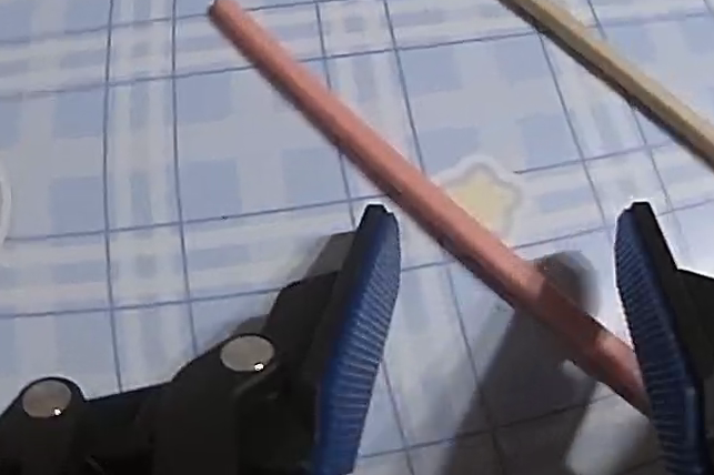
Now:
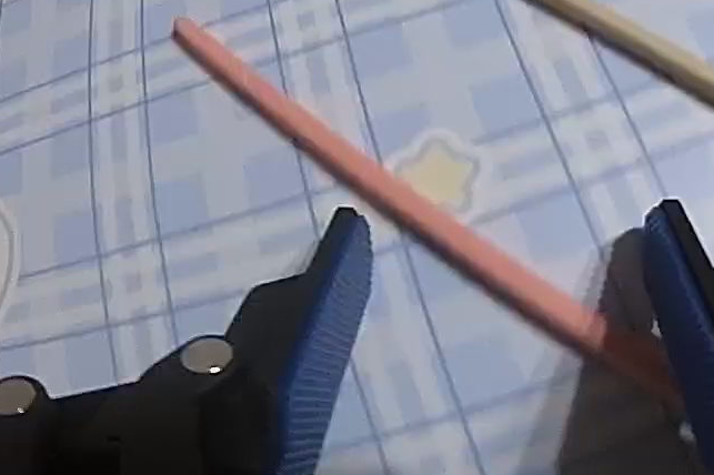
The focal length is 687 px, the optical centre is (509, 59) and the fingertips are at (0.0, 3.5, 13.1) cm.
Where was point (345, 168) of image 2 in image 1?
[390, 178]
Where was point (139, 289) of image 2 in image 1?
[152, 273]
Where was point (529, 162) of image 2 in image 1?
[566, 199]
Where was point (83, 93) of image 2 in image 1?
[101, 53]
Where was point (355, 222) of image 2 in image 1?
[386, 219]
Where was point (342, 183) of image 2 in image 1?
[386, 194]
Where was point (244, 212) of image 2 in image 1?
[281, 209]
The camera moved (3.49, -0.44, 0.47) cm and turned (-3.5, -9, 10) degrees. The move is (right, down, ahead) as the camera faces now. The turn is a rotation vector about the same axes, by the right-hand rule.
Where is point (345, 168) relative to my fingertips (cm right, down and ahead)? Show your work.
Same point in image 1: (390, 178)
Lens distortion: small
Corrected for the turn = (390, 178) rotated by (3.5, 9, -10) degrees = (517, 143)
Shift in x = 517 − 345 = 172 px
Pixels from centre = 517 − 509 = 8 px
Depth = (focal length × move right − pixels from centre × move ahead) / shift = (687 × 3.49 − 8 × 0.47) / 172 = (2397.63 − 3.76) / 172 = 2393.87 / 172 = 13.9 cm
Right of the camera = (x − centre x) × depth / focal length = (345 − 509) × 13.9 / 687 = -3.3 cm
Down from the camera = (y − centre y) × depth / focal length = (168 − 59) × 13.9 / 687 = 2.2 cm
From the fingertips = (right, down, depth) − fingertips = (-3.3, 2.2, 13.9) − (0.0, 3.5, 13.1) = (-3.3, -1.3, 0.8) cm
Would the fingertips close on that exact spot? maybe
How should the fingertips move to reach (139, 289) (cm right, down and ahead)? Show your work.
Same point in image 1: (152, 273)
Lens distortion: too large to triangulate
Depth ≈ 12.3 cm
Right of the camera ≈ -7.8 cm
Down from the camera ≈ 4.8 cm
From the fingertips = (right, down, depth) − fingertips = (-7.8, 4.8, 12.3) − (0.0, 3.5, 13.1) = (-7.8, 1.3, -0.8) cm
Would the fingertips close on that exact spot? no
